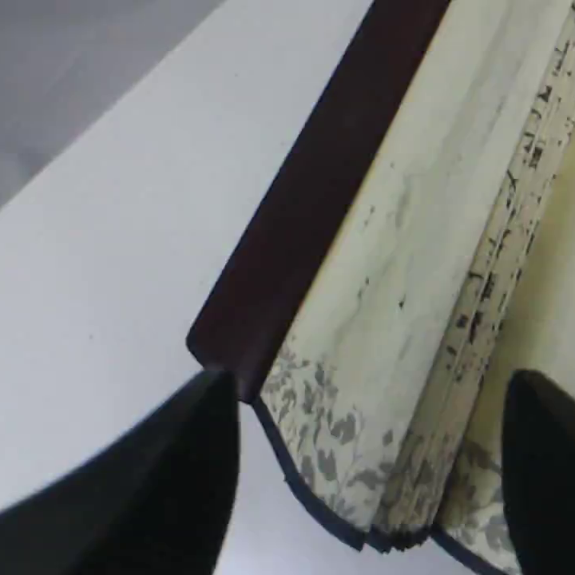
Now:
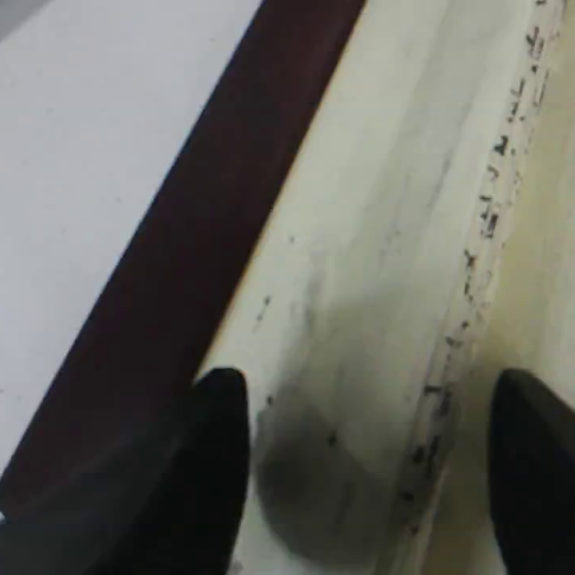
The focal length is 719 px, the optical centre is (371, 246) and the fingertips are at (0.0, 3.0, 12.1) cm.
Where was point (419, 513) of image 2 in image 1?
[462, 367]
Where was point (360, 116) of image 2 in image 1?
[442, 69]
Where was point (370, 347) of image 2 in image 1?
[429, 241]
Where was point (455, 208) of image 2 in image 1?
[502, 140]
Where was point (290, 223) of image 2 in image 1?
[392, 152]
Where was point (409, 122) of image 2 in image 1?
[479, 75]
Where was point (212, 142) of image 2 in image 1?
[338, 91]
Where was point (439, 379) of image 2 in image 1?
[482, 269]
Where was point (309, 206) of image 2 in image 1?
[406, 140]
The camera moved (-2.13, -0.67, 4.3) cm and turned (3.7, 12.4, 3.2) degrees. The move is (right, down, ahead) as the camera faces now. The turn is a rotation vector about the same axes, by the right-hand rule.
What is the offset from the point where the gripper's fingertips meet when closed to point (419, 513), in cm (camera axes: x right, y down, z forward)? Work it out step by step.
In image 1: (462, 367)
Lens distortion: small
Corrected for the turn = (462, 367) rotated by (-3.7, -12.4, -3.2) degrees = (314, 414)
Parallax in x = 314 − 419 = -105 px
Pixels from centre = 314 − 371 = -57 px
Depth = (focal length × move right − pixels from centre × move ahead) ÷ parallax = (719 × (-2.13) − (-57) × 4.3) ÷ (-105) = (-1531.47 − (-245.1)) ÷ (-105) = -1286.37 ÷ (-105) = 12.3 cm
Right of the camera = (x − centre x) × depth ÷ focal length = (419 − 371) × 12.3 ÷ 719 = 0.8 cm
Down from the camera = (y − centre y) × depth ÷ focal length = (513 − 246) × 12.3 ÷ 719 = 4.6 cm
Offset = (right, down, depth) − fingertips = (0.8, 4.6, 12.3) − (0.0, 3.0, 12.1) = (0.8, 1.6, 0.2) cm
Would the fingertips close on that exact spot? maybe
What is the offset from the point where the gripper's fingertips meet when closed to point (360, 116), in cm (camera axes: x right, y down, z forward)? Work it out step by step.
In image 1: (442, 69)
Lens distortion: small
Corrected for the turn = (442, 69) rotated by (-3.7, -12.4, -3.2) degrees = (277, 118)
Parallax in x = 277 − 360 = -83 px
Pixels from centre = 277 − 371 = -94 px
Depth = (focal length × move right − pixels from centre × move ahead) ÷ parallax = (719 × (-2.13) − (-94) × 4.3) ÷ (-83) = (-1531.47 − (-404.2)) ÷ (-83) = -1127.27 ÷ (-83) = 13.6 cm
Right of the camera = (x − centre x) × depth ÷ focal length = (360 − 371) × 13.6 ÷ 719 = -0.2 cm
Down from the camera = (y − centre y) × depth ÷ focal length = (116 − 246) × 13.6 ÷ 719 = -2.5 cm
Offset = (right, down, depth) − fingertips = (-0.2, -2.5, 13.6) − (0.0, 3.0, 12.1) = (-0.2, -5.5, 1.5) cm
Would the fingertips close on that exact spot? no
